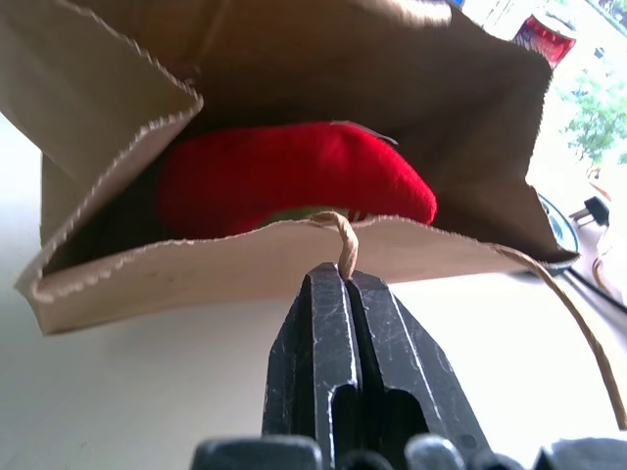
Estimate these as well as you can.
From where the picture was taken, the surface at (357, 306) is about 7.3 centimetres away.
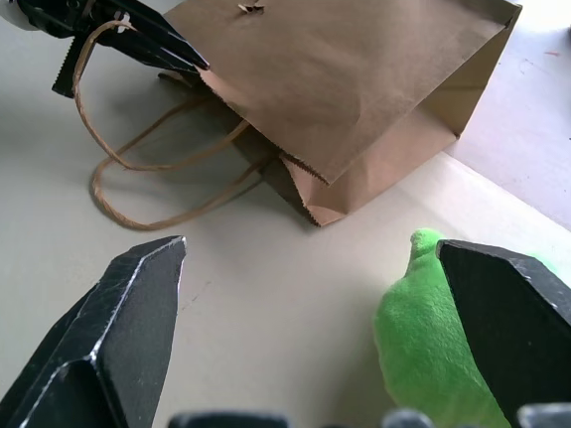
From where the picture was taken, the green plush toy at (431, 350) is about 14.4 centimetres away.
